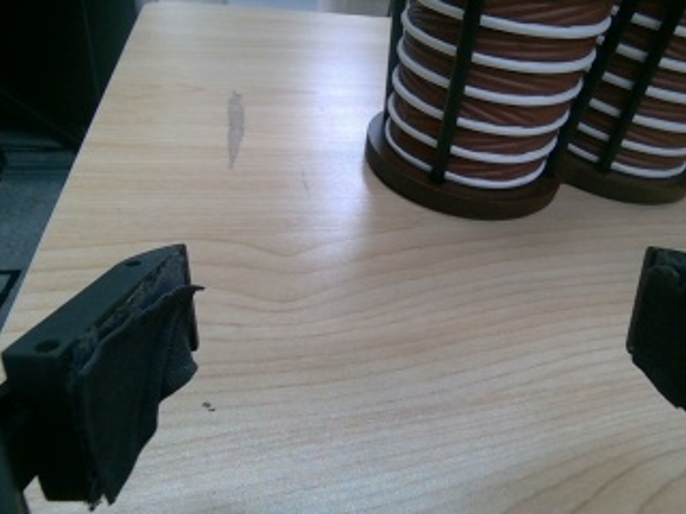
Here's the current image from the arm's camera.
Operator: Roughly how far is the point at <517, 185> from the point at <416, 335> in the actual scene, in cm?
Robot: The distance is about 10.4 centimeters.
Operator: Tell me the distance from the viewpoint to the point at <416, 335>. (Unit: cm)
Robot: Depth: 16.5 centimeters.
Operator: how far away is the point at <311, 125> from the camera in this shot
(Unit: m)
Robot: Around 0.279 meters.
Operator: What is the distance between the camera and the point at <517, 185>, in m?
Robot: Estimated at 0.223 meters.
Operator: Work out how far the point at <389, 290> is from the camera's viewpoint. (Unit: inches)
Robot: Approximately 7.1 inches.
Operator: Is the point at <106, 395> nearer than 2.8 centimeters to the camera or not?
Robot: Nope.
